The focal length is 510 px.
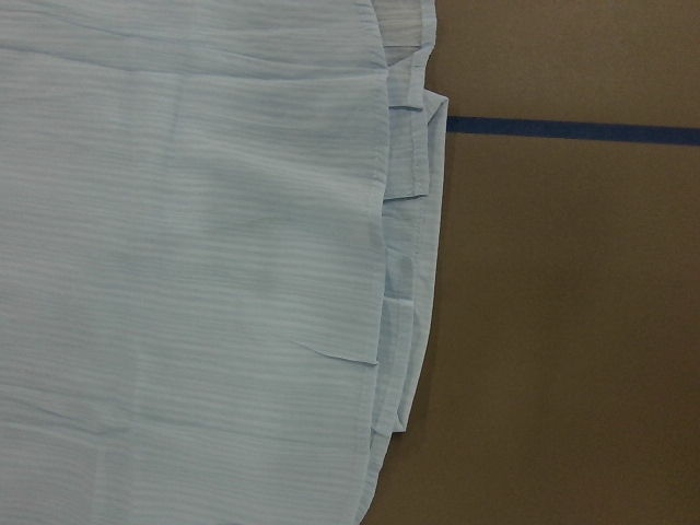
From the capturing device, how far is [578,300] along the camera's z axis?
290 millimetres

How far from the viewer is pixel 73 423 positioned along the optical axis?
33.6 centimetres

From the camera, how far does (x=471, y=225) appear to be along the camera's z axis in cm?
30.2

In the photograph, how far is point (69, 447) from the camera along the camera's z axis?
1.100 ft

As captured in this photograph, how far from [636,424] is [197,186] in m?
0.296

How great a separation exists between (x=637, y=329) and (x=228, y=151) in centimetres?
26.5

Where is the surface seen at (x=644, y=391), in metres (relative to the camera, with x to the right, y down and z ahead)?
(0.164, 0.073, 0.282)

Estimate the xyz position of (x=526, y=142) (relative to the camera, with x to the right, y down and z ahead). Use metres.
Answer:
(0.103, -0.070, 0.298)

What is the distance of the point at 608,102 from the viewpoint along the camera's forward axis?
0.958 feet

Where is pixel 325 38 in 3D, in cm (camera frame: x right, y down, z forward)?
(-1.6, -14.0, 32.0)

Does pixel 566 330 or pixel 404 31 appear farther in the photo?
pixel 404 31

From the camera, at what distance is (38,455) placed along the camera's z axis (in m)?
0.338

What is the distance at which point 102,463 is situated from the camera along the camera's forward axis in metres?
0.331

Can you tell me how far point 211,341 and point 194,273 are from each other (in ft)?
0.147

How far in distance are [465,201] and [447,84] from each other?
0.238 ft

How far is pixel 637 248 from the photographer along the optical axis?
0.938ft

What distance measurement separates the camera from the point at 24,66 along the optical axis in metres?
0.357

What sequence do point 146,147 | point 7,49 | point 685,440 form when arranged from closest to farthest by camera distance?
point 685,440 < point 146,147 < point 7,49

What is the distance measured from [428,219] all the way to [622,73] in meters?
0.139

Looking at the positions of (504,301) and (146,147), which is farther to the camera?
(146,147)

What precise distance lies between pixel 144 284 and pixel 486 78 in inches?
9.88

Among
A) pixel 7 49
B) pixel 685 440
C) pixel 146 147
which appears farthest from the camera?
pixel 7 49
